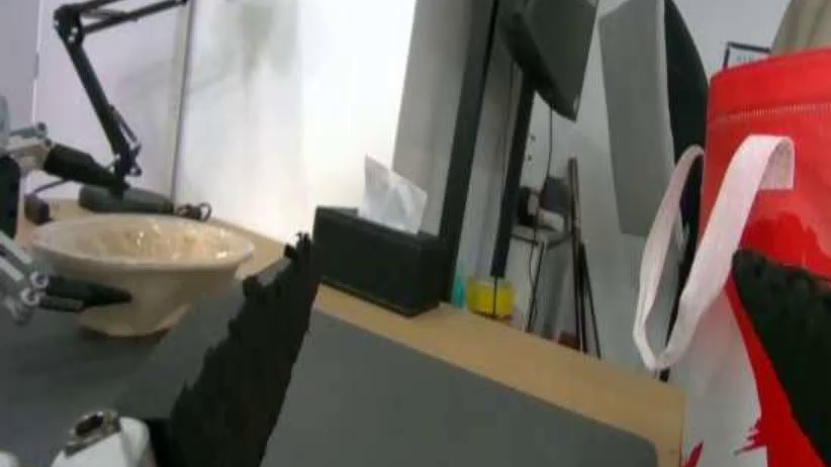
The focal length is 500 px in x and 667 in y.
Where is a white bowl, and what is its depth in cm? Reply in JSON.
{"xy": [190, 269], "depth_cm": 49.1}
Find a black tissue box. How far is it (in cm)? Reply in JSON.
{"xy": [392, 269], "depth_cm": 81.7}
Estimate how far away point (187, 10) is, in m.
1.164
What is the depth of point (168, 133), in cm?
120.8
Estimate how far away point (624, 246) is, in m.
3.154
